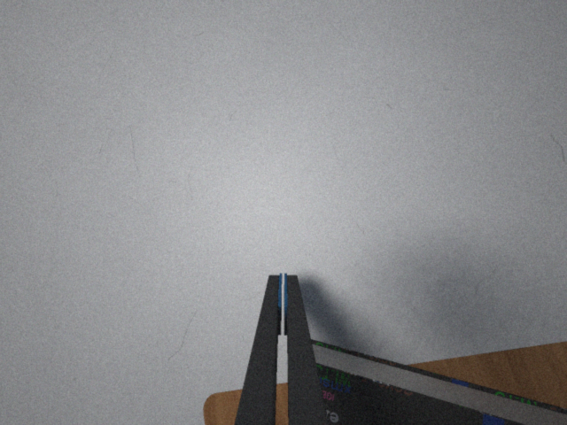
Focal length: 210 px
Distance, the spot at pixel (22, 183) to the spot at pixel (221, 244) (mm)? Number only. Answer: 191
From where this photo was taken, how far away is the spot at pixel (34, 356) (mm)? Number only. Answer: 150
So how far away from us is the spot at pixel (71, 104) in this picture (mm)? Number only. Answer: 173
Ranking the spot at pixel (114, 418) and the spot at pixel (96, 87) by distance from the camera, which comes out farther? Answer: spot at pixel (96, 87)
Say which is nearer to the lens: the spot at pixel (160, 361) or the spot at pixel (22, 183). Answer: spot at pixel (160, 361)
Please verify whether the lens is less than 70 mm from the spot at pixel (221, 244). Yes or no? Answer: no
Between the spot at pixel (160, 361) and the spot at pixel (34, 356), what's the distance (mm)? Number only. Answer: 107
